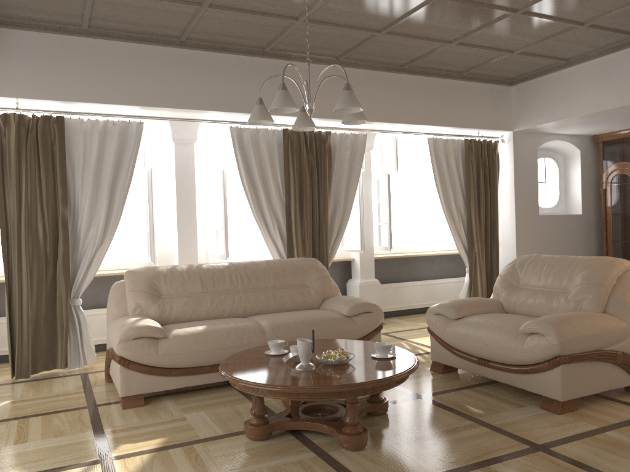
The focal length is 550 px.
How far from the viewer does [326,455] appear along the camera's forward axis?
2.80m

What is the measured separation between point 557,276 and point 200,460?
2.78 metres

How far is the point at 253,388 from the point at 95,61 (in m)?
3.35

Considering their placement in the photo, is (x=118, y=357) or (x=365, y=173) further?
(x=365, y=173)

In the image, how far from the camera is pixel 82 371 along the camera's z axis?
4.70 meters

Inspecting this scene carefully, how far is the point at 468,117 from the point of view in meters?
6.47

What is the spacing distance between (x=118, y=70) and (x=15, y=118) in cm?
93

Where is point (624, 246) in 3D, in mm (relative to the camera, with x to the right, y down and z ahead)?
(3994, 131, 7048)

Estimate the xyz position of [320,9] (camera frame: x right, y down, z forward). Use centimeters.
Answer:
(5, -180, 432)

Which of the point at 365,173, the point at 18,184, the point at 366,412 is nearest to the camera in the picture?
the point at 366,412

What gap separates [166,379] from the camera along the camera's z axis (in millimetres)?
3770

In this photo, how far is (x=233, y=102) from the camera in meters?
5.20

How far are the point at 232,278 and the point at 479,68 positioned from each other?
364 cm

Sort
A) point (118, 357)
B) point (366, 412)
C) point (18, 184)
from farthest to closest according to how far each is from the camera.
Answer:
point (18, 184) > point (118, 357) > point (366, 412)

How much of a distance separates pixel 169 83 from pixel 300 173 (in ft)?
5.06

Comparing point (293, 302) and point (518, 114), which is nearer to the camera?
point (293, 302)

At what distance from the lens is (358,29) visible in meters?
4.74

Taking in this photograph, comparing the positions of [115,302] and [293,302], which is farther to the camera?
[293,302]

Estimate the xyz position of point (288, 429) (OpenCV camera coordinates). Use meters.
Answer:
(-0.15, 1.09, 3.06)

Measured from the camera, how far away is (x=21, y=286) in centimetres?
452

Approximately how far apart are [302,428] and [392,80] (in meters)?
4.17

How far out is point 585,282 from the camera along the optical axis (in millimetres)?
3720

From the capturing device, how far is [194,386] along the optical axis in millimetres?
4136
